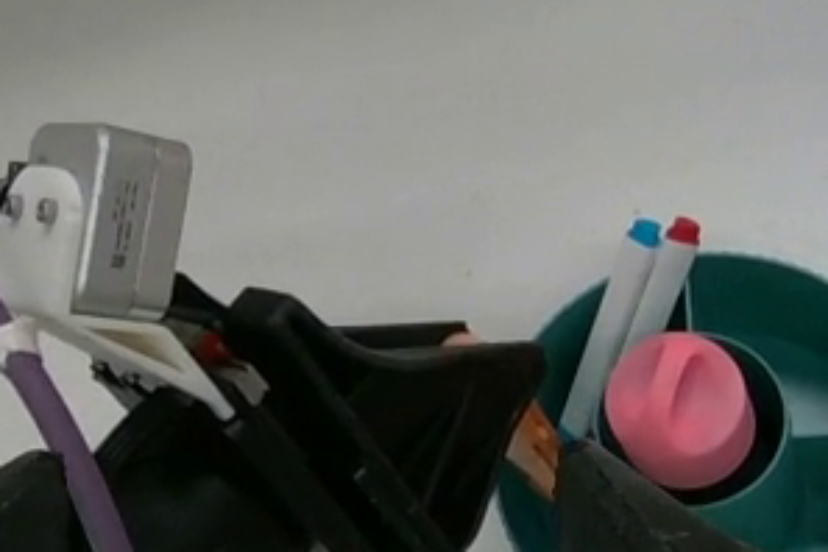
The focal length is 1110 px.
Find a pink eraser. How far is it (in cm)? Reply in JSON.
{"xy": [673, 400], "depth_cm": 32.3}
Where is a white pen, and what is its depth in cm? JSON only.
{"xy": [637, 249], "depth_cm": 40.3}
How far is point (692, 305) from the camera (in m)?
0.425
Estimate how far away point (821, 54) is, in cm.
53.4
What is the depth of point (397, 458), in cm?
30.6
